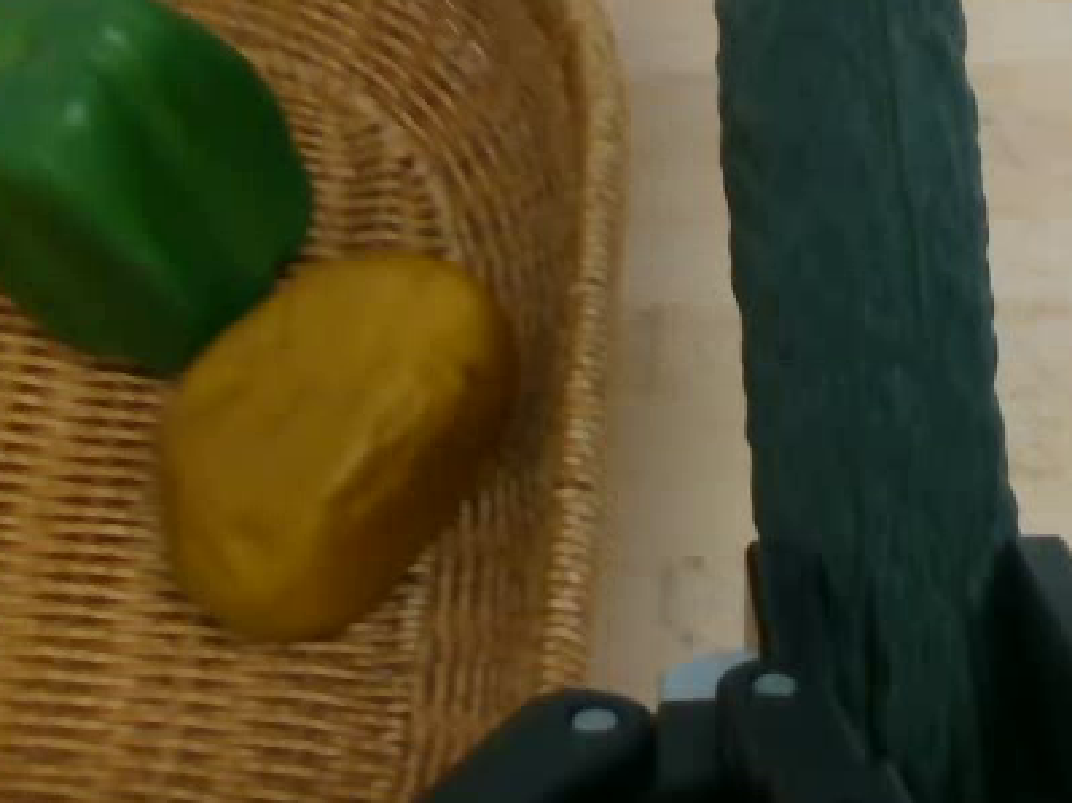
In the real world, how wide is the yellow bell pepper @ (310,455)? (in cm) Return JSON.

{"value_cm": 6.3}

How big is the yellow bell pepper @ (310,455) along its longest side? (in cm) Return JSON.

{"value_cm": 9.0}

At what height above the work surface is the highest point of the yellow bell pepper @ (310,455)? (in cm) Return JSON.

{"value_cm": 5.8}

